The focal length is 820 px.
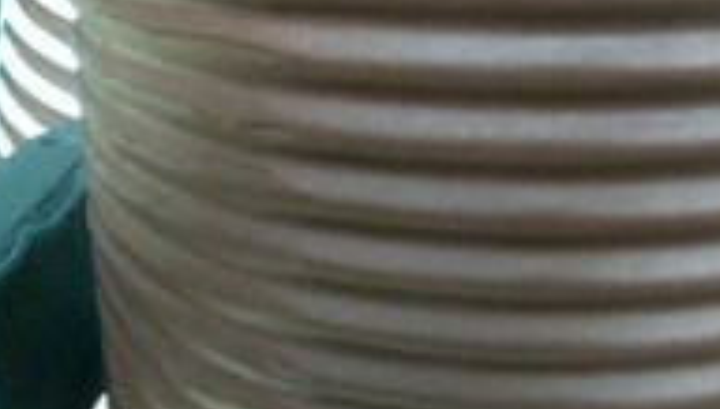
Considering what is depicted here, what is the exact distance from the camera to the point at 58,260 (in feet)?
0.24

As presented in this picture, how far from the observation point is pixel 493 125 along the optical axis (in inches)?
1.76

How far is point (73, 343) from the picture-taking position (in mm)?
79

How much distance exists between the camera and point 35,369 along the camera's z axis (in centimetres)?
7.3

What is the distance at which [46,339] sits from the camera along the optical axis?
0.07 metres

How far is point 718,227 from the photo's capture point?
4.8cm

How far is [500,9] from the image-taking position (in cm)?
4.2

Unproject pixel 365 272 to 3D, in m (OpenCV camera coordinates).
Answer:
(0.000, 0.004, 0.049)

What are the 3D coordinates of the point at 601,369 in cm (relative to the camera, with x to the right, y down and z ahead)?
(1.5, 1.0, 5.0)

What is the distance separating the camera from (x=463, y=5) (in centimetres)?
4.2

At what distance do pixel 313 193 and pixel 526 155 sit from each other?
0.042 feet

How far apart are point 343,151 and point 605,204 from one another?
0.01 metres

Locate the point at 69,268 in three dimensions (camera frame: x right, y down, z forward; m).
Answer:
(-0.026, 0.005, 0.076)

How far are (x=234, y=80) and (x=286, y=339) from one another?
0.02m

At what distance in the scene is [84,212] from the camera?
7.7 centimetres

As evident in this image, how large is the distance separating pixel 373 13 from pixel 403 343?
0.02 meters
